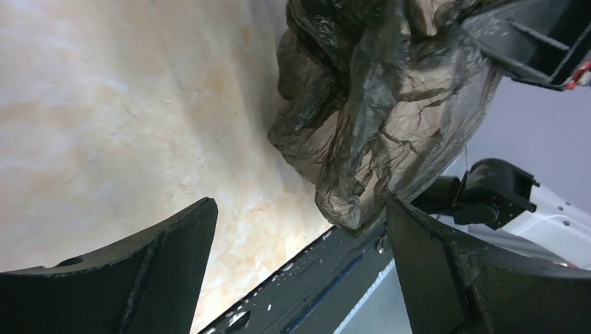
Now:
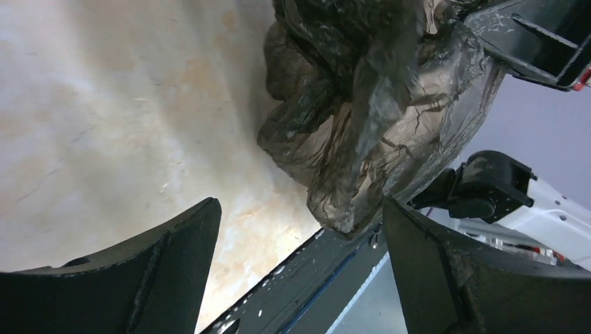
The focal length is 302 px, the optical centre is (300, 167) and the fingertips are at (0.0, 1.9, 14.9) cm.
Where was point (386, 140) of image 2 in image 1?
[390, 135]
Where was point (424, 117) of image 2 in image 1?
[426, 112]
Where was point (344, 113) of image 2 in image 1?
[347, 110]
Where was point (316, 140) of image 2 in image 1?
[321, 136]
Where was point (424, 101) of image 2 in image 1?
[425, 96]
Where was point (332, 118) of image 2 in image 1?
[337, 115]
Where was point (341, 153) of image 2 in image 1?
[342, 143]
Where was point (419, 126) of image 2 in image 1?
[421, 122]
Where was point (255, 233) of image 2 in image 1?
[266, 229]
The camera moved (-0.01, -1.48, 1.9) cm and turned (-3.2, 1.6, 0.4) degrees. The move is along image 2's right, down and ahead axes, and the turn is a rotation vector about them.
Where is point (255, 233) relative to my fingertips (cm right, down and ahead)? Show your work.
Same point in image 1: (266, 229)
Lens distortion: small
Corrected for the turn = (266, 229) rotated by (3.2, -1.6, -0.4) degrees = (258, 212)
Shift in y = 212 - 233 = -21 px
Pixels from centre = 212 - 167 = 45 px
Depth = (focal length * move down - pixels from centre * move ahead) / shift = (302 * (-1.48) - 45 * 1.9) / (-21) = (-446.96 - 85.5) / (-21) = -532.46 / (-21) = 25.4 cm
Right of the camera = (x - centre x) * depth / focal length = (255 - 300) * 25.4 / 302 = -3.8 cm
Down from the camera = (y - centre y) * depth / focal length = (233 - 167) * 25.4 / 302 = 5.6 cm
Offset = (right, down, depth) - fingertips = (-3.8, 5.6, 25.4) - (0.0, 1.9, 14.9) = (-3.8, 3.7, 10.5) cm
Between the fingers? no
